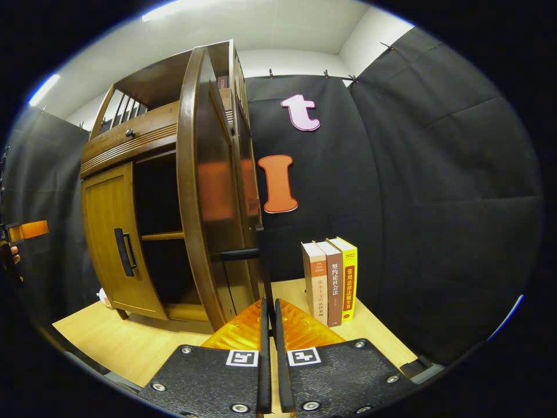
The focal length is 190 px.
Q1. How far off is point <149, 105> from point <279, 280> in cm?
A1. 137.5 cm

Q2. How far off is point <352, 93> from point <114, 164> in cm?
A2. 142.0 cm

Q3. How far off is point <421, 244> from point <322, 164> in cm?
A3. 68.1 cm

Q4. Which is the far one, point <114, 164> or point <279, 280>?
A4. Point <279, 280>

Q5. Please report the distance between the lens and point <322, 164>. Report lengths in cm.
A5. 93.4 cm

